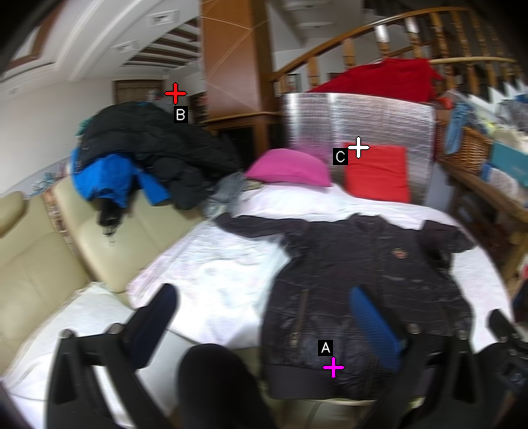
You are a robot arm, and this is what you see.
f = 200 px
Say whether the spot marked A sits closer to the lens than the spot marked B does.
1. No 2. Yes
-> 2
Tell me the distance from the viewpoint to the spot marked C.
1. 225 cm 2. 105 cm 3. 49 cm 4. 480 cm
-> 2
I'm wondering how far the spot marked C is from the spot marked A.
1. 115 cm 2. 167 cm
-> 1
